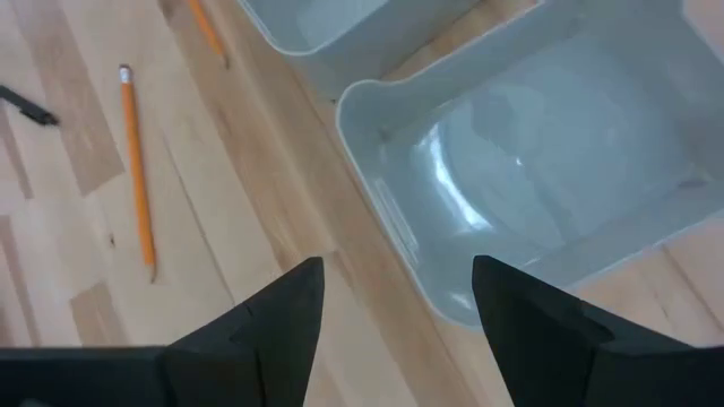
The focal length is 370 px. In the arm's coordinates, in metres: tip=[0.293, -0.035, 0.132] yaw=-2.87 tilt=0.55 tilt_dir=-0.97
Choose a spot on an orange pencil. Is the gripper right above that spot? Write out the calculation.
Orange pencil: pixel (127, 79)
Spot straight below the gripper: (413, 267)
Offset right in the picture ≈ -0.246 m
Offset up in the picture ≈ 0.157 m
Picture right, in the arm's axes = (cos(yaw), sin(yaw)) = (cos(-2.87), sin(-2.87)) = (-0.963, -0.268)
Picture up, in the arm's axes = (-sin(yaw), cos(yaw)) = (0.268, -0.963)
Move = offset right × picture right + offset up × picture up = -0.246 × (-0.963, -0.268) + 0.157 × (0.268, -0.963) = (0.279, -0.085) m
Target = tip + move = (0.293, -0.035) + (0.279, -0.085) = (0.572, -0.120) m
Distance to move = √(0.279² + (-0.085)²) = 0.292 m
Lined up (within 0.02 m)? 0.292 ≥ 0.02, so no
